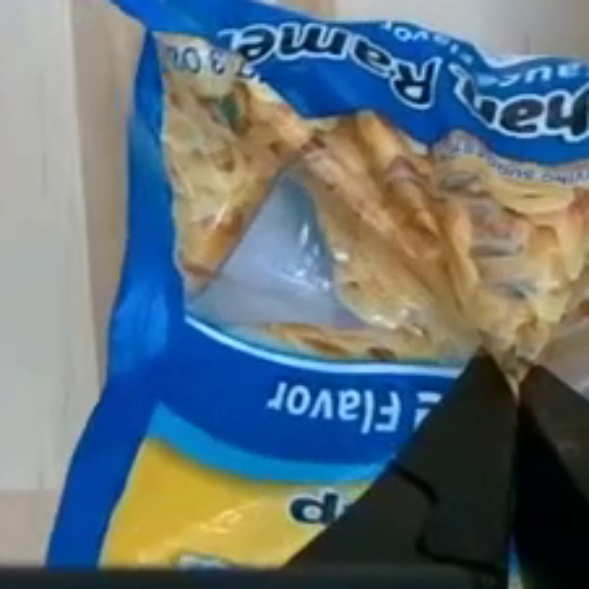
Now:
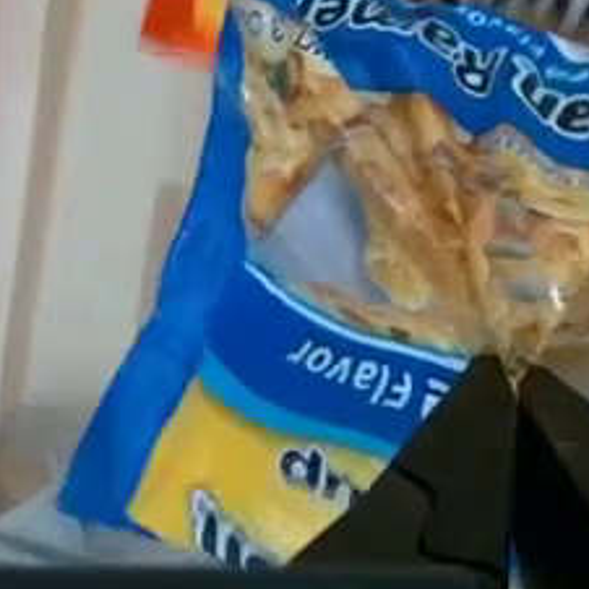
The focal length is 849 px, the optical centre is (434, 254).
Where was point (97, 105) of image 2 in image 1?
hidden
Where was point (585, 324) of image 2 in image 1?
moved
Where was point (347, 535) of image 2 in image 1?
on the gripper
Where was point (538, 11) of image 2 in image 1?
out of view
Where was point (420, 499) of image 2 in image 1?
on the gripper
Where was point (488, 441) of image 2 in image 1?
on the gripper
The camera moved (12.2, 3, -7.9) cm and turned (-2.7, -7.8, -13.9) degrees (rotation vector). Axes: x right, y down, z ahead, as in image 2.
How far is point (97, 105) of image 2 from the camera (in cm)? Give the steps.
In image 1: hidden, so can't triangulate
Estimated depth ≈ 26.2 cm
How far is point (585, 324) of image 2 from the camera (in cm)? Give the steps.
In image 1: it moved, so can't triangulate
Estimated depth ≈ 11.6 cm
